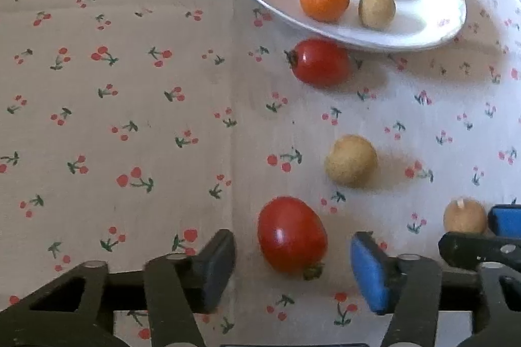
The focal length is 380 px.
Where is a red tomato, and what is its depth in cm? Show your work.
Pixel: (292, 236)
Opposite edges: (272, 199), (306, 267)
Size in the image = √((306 - 272)² + (267 - 199)²) = 76 px
True size ≈ 3.1 cm
Distance from the camera = focal length × true size / size in the image = 380 × 3.1 / 76 = 15.5 cm
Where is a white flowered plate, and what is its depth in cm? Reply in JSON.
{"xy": [430, 6], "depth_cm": 27.8}
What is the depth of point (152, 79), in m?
0.210
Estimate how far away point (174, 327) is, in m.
0.068
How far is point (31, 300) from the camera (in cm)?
6.7
